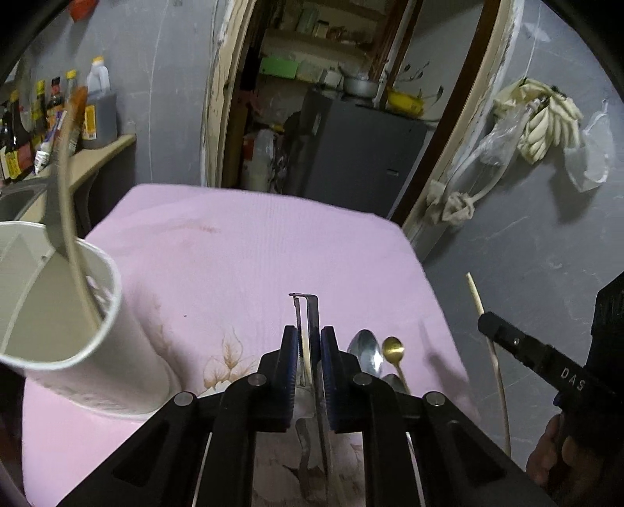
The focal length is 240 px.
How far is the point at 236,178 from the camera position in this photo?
4.945 feet

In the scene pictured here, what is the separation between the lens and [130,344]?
77 millimetres

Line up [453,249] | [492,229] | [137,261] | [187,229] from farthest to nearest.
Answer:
[453,249] → [492,229] → [187,229] → [137,261]

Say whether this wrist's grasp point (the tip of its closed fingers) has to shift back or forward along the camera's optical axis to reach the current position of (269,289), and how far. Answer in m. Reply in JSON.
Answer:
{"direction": "forward", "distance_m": 0.106}

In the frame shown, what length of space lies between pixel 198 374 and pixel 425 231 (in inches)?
33.90

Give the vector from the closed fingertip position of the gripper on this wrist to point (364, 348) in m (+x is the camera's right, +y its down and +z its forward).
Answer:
(0.051, 0.035, 0.077)

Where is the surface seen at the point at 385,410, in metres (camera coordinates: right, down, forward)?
(0.023, 0.042, 0.061)

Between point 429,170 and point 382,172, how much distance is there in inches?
13.97

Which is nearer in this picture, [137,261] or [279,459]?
[279,459]

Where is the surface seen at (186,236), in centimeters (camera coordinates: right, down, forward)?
(-13.5, -3.9, 23.9)

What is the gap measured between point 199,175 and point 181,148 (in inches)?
3.86

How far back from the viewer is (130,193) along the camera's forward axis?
28.1 cm

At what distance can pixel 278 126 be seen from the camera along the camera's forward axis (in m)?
1.466

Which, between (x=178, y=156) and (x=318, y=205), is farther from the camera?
(x=178, y=156)

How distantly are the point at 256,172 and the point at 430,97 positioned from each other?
114.2 cm

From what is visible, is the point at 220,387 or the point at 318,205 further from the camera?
the point at 318,205

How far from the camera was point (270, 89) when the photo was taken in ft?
4.357

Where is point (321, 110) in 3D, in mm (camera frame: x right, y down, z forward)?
(55, -690, 863)

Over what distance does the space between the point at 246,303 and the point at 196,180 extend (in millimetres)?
536

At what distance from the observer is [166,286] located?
198mm

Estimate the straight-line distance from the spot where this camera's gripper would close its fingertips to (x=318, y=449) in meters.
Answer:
0.102

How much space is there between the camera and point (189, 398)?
0.065 m

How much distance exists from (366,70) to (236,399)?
195.9 centimetres

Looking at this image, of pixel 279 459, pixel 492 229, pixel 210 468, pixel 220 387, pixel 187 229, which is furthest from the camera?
pixel 492 229

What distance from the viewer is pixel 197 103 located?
1.413 feet

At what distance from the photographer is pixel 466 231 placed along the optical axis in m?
0.693

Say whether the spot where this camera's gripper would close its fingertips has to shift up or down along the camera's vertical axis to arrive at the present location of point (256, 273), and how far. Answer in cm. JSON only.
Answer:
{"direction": "up", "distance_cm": 3.3}
